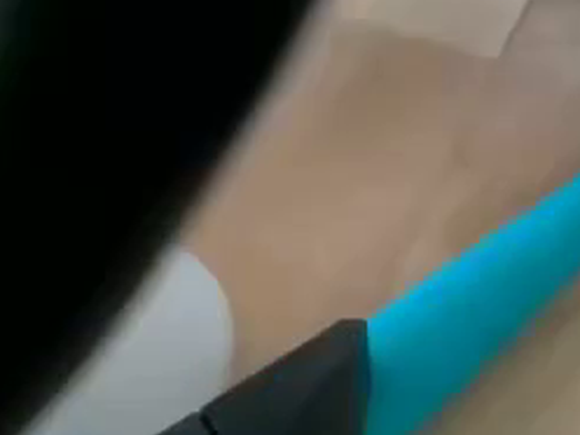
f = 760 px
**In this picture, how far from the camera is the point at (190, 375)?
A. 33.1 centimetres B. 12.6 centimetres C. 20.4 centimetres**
B.

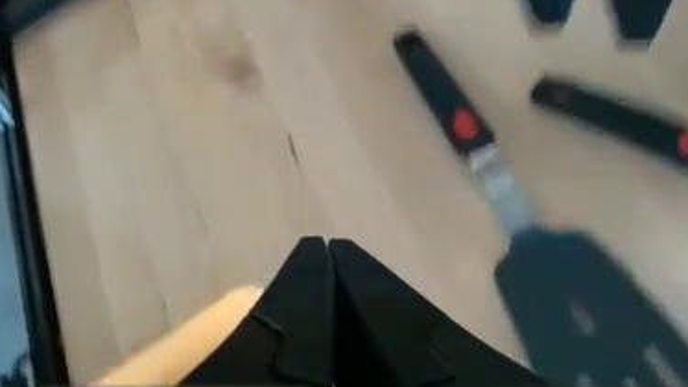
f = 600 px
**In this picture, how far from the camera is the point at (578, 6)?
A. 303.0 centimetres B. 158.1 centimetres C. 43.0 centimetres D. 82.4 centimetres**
C.

